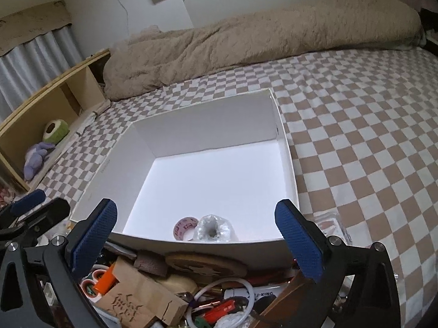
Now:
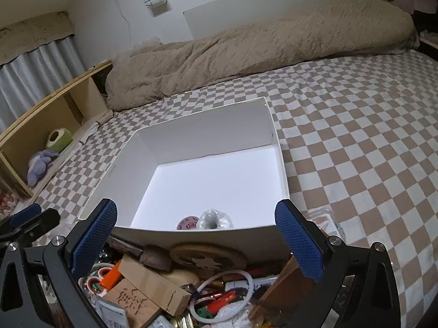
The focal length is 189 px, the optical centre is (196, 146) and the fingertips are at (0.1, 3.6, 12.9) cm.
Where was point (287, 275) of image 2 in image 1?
[291, 291]
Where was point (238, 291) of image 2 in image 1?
[237, 301]
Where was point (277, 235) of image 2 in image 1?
[282, 249]
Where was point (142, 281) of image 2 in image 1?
[137, 287]
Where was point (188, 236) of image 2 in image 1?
[185, 247]
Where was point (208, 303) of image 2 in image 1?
[206, 311]
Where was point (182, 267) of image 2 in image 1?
[179, 272]
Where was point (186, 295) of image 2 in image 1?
[182, 305]
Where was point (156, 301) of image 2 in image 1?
[151, 309]
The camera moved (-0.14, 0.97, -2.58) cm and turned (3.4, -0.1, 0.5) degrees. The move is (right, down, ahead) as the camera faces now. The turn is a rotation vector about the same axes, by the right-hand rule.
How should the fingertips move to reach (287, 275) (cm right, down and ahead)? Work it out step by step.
Same point in image 1: (291, 291)
Lens distortion: too large to triangulate
Estimated depth: about 12.1 cm
Right of the camera: about 7.9 cm
Down from the camera: about 11.3 cm
Offset = (right, down, depth) - fingertips = (7.9, 11.3, 12.1) - (0.1, 3.6, 12.9) = (7.8, 7.7, -0.8) cm
Is that point where the fingertips would close? no
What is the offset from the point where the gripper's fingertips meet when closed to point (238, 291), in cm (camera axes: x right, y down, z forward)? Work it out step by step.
Same point in image 1: (237, 301)
Lens distortion: too large to triangulate
Estimated depth: about 16.5 cm
Right of the camera: about 4.8 cm
Down from the camera: about 16.8 cm
Offset = (right, down, depth) - fingertips = (4.8, 16.8, 16.5) - (0.1, 3.6, 12.9) = (4.7, 13.2, 3.6) cm
Is that point where the fingertips would close? no
